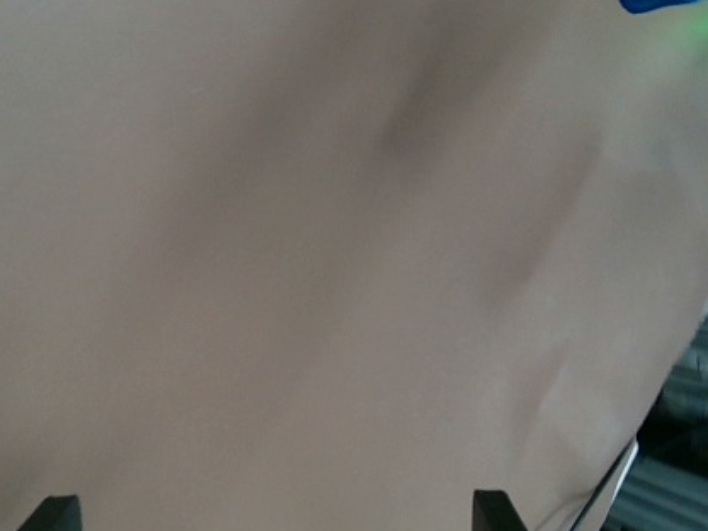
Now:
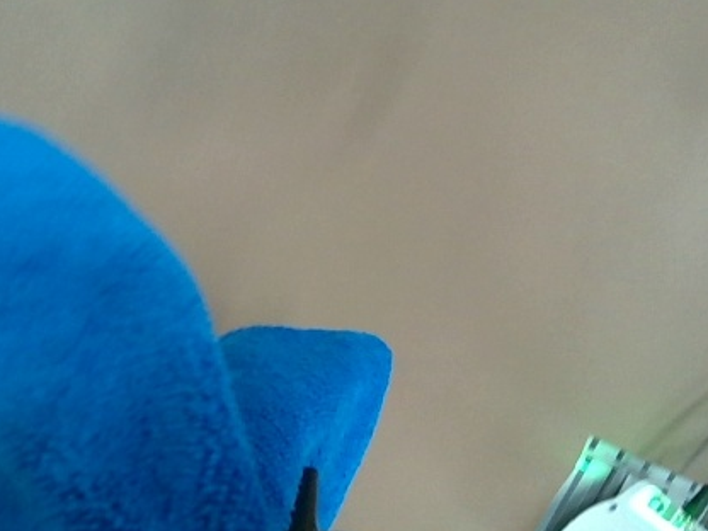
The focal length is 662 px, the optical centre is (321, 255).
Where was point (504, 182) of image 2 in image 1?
[334, 357]
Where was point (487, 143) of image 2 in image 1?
[323, 320]
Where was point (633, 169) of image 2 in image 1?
[442, 357]
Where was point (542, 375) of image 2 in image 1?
out of view
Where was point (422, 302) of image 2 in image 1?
[247, 464]
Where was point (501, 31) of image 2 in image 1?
[345, 224]
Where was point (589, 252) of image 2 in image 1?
[401, 429]
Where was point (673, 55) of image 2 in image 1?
[478, 266]
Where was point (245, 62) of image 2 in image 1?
[115, 214]
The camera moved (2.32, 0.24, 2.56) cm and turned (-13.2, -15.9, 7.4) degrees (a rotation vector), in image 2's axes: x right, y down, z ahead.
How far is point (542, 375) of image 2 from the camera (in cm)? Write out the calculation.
Match in image 1: out of view, so can't triangulate
Depth by eye: about 54.2 cm
